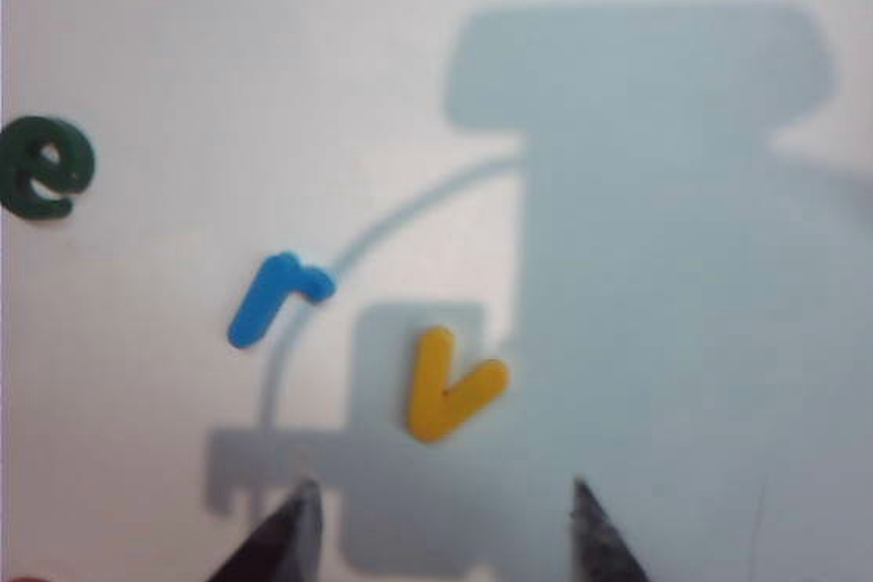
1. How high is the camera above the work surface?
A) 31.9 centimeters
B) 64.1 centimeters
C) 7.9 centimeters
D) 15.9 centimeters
D)
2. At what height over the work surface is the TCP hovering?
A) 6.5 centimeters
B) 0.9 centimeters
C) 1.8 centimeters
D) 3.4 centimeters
A)
